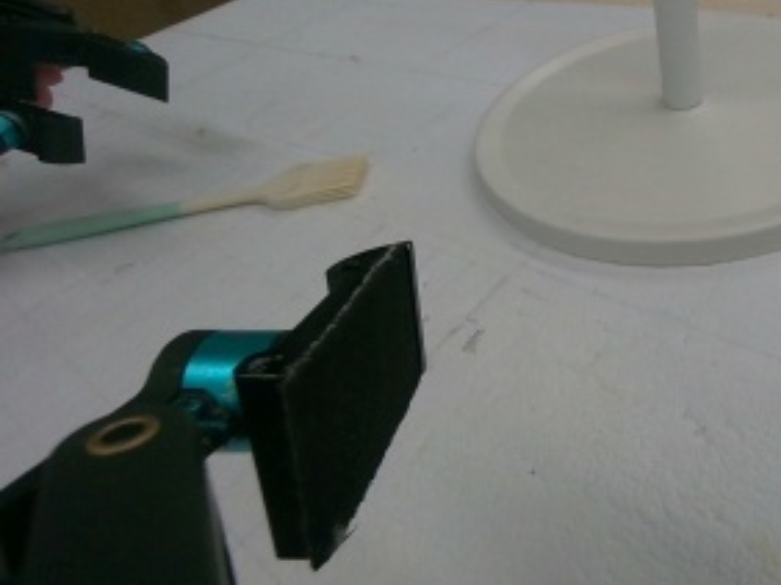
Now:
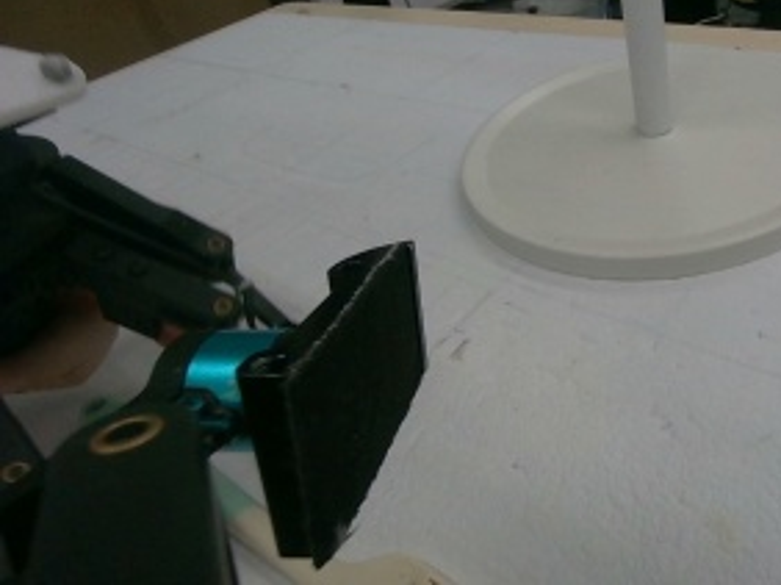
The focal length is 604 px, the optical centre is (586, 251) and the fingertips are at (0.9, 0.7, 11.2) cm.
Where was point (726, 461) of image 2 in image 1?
[770, 473]
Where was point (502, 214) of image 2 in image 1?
[519, 194]
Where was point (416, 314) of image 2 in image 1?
[415, 315]
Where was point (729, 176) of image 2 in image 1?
[767, 152]
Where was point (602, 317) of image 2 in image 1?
[627, 307]
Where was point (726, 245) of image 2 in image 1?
[765, 228]
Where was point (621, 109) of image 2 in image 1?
[647, 81]
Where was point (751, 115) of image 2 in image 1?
out of view
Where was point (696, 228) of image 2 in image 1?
[731, 210]
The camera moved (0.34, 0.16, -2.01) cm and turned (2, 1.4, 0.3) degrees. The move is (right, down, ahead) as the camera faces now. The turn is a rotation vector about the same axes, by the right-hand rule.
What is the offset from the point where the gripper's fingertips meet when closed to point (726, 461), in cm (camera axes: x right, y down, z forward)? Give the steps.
Match in image 1: (770, 473)
Lens distortion: small
With the camera's turn undone = (770, 473) rotated by (-2, -1.4, -0.3) degrees = (758, 495)
Shift in y = 495 - 461 = 34 px
Pixels from centre = 495 - 251 = 244 px
Depth = (focal length × move down - pixels from centre × move ahead) / shift = (604 × 0.16 - 244 × (-2.01)) / 34 = (96.64 - (-490.44)) / 34 = 587.08 / 34 = 17.3 cm
Right of the camera = (x - centre x) × depth / focal length = (726 - 586) × 17.3 / 604 = 4.0 cm
Down from the camera = (y - centre y) × depth / focal length = (461 - 251) × 17.3 / 604 = 6.0 cm
Offset = (right, down, depth) - fingertips = (4.0, 6.0, 17.3) - (0.9, 0.7, 11.2) = (3.1, 5.3, 6.1) cm
If I closed now, would that point be between the fingertips? no
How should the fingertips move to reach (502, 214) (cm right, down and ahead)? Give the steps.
Match in image 1: (519, 194)
Lens distortion: small
With the camera's turn undone = (519, 194) rotated by (-2, -1.4, -0.3) degrees = (504, 215)
Shift in x = 504 - 502 = 2 px, too small to triangulate
Estimated depth ≈ 27.8 cm
Right of the camera = (x - centre x) × depth / focal length = (502 - 586) × 27.8 / 604 = -3.9 cm
Down from the camera = (y - centre y) × depth / focal length = (214 - 251) × 27.8 / 604 = -1.7 cm
Offset = (right, down, depth) - fingertips = (-3.9, -1.7, 27.8) - (0.9, 0.7, 11.2) = (-4.8, -2.4, 16.6) cm
If I closed now, would that point be between the fingertips? no
